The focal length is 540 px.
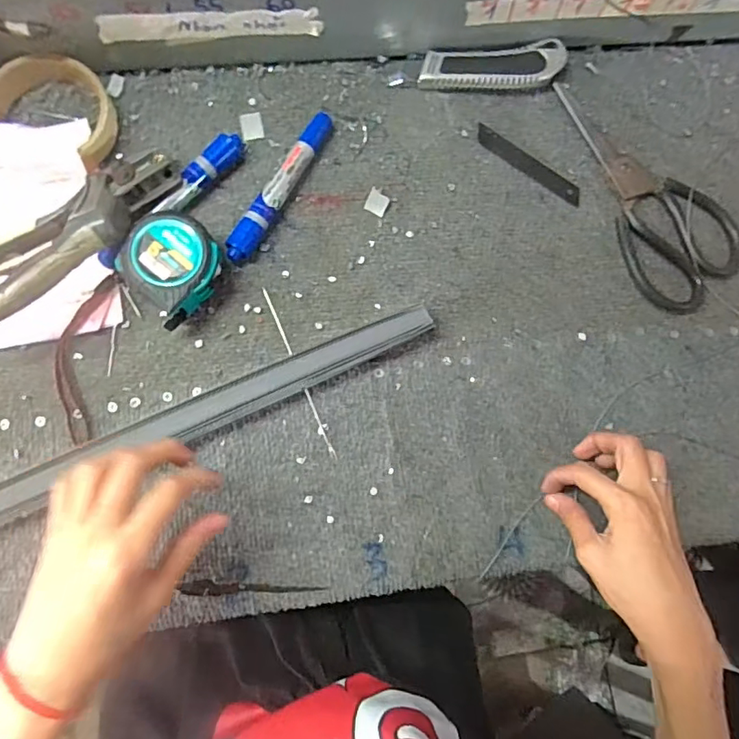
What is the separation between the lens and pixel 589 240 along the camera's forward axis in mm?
432

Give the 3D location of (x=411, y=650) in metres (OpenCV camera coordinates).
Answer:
(0.032, 0.213, 0.407)

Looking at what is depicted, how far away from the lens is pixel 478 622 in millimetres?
1302

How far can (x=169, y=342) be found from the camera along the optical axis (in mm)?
396

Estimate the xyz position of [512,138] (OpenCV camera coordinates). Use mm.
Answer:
(117, -190, 440)

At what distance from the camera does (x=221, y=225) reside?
0.412 meters

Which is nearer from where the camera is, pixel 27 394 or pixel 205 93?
pixel 27 394

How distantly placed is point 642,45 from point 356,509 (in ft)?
1.463

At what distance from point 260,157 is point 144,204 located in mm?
96

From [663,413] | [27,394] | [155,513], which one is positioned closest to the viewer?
[155,513]

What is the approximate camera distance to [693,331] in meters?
0.428

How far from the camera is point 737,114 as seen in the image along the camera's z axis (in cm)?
45.3

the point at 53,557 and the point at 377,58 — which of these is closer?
the point at 53,557

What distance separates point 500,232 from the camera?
428mm

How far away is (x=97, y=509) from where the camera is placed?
0.902 ft

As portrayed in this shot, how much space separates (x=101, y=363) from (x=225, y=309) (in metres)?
0.096

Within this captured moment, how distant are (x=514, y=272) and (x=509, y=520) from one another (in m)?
0.191

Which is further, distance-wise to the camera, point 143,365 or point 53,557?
point 143,365

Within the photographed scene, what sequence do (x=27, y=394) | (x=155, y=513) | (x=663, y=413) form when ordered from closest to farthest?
(x=155, y=513) → (x=27, y=394) → (x=663, y=413)

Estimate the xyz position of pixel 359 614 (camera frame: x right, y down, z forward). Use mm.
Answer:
(-8, 192, 420)

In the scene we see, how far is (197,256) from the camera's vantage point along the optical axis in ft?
1.197

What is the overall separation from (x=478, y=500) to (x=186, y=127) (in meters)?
0.364

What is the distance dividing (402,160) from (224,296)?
17.8 centimetres
